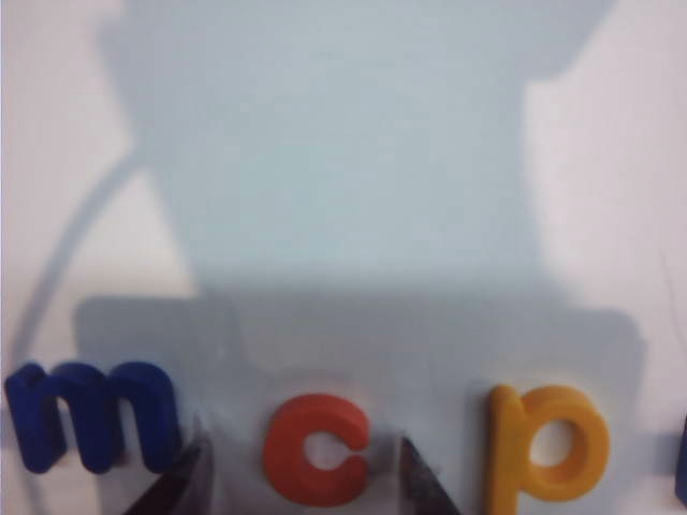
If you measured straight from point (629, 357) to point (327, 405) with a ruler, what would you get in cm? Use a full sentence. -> The vector from point (629, 357) to point (327, 405) has a length of 6.1 cm.
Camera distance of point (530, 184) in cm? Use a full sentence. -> The camera sees point (530, 184) at a depth of 9.0 cm.
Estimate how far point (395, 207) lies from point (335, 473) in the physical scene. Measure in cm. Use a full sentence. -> The 3D distance between point (335, 473) and point (395, 207) comes to 5.9 cm.
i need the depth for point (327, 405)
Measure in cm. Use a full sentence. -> Point (327, 405) lies at roughly 10.0 cm from the camera.
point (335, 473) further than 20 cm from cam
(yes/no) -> no
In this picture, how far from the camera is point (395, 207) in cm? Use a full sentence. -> Point (395, 207) has a depth from the camera of 9.2 cm.
